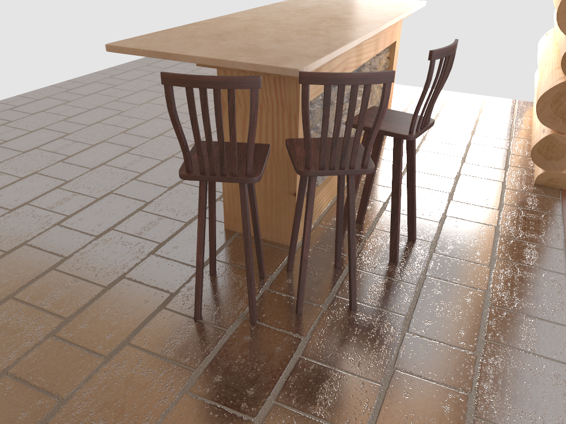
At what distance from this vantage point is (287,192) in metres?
3.08

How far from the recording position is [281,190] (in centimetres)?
310

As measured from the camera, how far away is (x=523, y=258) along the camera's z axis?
10.5 feet

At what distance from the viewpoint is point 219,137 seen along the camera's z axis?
2.09m

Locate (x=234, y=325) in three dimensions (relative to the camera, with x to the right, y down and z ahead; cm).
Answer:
(-26, 60, 260)

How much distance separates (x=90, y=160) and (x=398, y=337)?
3.20 meters

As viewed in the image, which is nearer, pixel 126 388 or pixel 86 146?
pixel 126 388

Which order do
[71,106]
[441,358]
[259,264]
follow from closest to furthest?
[441,358] < [259,264] < [71,106]

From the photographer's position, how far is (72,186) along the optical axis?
3.97m

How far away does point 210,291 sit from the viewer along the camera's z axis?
2836 millimetres

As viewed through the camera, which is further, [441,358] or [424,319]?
[424,319]

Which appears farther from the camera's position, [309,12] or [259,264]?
[309,12]

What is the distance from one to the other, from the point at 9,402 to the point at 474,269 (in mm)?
2614

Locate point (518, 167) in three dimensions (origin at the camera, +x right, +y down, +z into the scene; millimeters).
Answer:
(2148, -410, 4466)

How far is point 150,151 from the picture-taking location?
4.62 m

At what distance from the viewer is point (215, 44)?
279 centimetres

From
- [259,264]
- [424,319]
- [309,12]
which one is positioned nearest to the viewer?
[424,319]

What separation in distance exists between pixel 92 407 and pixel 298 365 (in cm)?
94

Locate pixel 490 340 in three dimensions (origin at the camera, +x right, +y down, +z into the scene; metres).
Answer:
(1.07, 0.66, 2.54)

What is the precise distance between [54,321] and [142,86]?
457cm

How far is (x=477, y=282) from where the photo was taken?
2.96 m

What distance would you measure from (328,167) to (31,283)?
189cm

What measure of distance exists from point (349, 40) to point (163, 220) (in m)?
1.76
